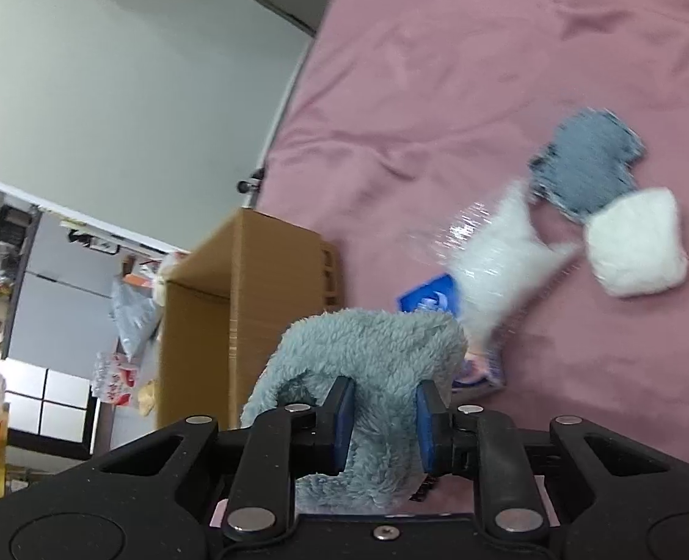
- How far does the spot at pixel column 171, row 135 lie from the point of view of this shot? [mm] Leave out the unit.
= 1313
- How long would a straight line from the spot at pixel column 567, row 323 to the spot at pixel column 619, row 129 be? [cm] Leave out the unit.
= 10.5
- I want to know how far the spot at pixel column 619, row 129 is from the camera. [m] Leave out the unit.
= 0.193
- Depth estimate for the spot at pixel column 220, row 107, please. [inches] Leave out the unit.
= 55.1
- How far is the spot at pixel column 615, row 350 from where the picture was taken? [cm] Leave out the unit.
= 18.2
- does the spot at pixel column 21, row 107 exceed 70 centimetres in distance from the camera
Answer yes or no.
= Yes.
